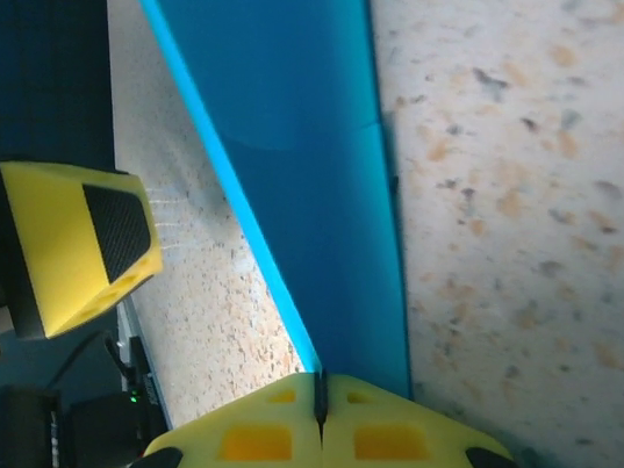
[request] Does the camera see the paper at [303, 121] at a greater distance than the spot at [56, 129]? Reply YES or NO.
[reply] NO
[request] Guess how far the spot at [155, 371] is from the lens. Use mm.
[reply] About 407 mm.
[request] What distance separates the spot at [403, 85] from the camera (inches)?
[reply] Close to 3.2 in.
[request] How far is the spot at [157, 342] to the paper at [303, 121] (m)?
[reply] Best guess: 0.335 m.
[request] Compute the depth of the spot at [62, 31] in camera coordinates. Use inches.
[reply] About 21.1 in.
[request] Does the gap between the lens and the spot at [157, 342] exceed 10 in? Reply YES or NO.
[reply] YES
